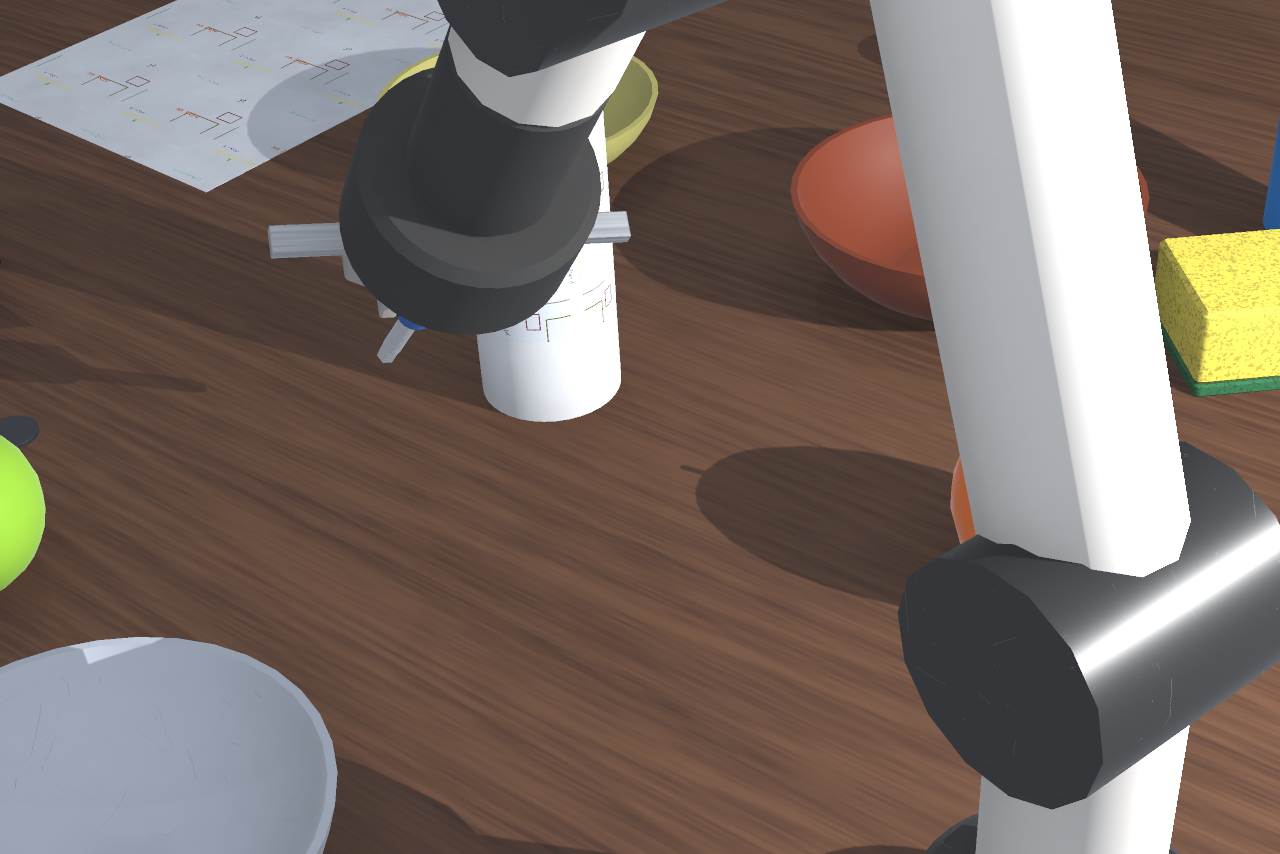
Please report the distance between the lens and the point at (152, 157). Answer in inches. 40.1 in
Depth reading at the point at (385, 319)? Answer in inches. 34.6 in
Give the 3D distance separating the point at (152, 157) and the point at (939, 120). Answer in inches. 27.2 in
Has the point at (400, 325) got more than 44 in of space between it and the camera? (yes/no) No
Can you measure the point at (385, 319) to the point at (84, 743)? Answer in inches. 11.7 in
